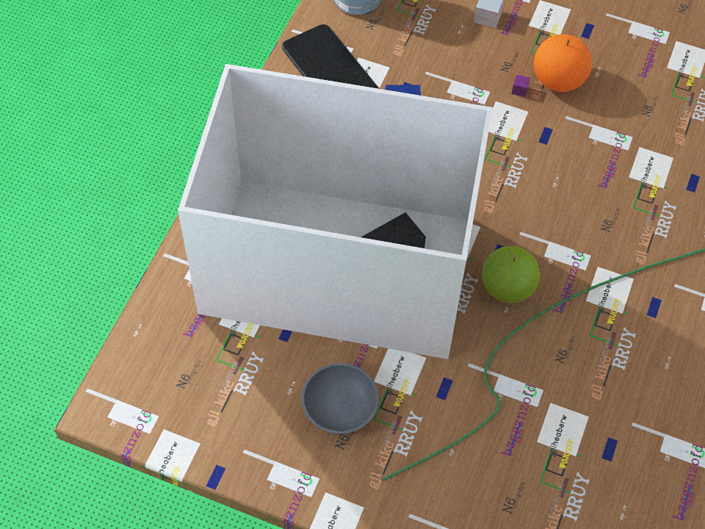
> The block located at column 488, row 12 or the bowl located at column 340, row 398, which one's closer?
the bowl
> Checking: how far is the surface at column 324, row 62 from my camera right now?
163 centimeters
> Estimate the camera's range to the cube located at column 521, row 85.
160 centimeters
